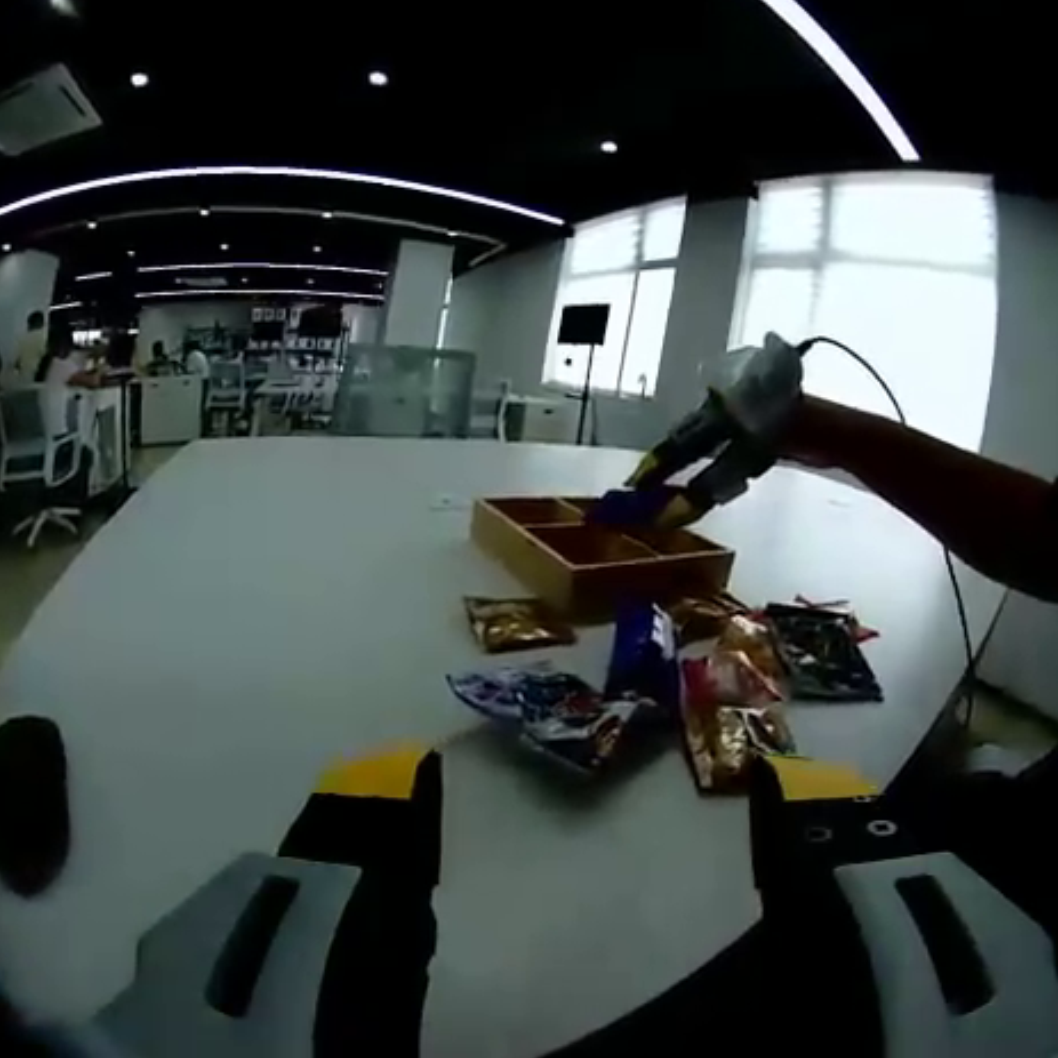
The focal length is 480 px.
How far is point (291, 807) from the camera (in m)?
0.156
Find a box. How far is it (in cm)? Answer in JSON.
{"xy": [599, 574], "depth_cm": 38.3}
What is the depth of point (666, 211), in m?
3.270
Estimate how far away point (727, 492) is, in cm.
41.2
